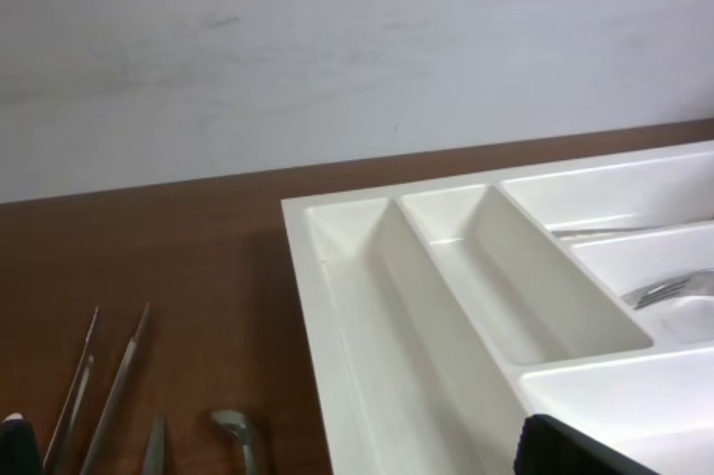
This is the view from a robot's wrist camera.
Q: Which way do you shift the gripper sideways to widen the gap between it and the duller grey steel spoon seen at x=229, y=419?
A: Right
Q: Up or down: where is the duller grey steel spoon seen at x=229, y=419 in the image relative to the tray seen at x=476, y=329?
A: Down
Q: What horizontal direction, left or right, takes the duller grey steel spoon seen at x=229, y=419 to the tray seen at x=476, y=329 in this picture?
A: Right
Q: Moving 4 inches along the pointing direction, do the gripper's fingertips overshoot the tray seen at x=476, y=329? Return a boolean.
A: False
